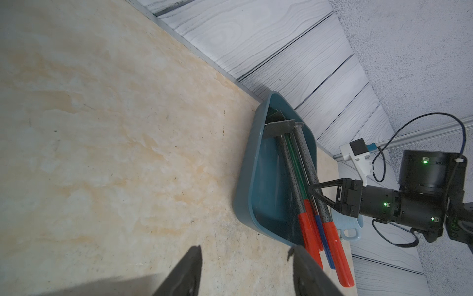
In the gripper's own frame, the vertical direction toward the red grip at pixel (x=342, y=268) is down.
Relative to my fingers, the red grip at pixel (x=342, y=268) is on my right.
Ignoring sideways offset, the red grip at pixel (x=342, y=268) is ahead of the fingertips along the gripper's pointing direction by 14 centimetres.
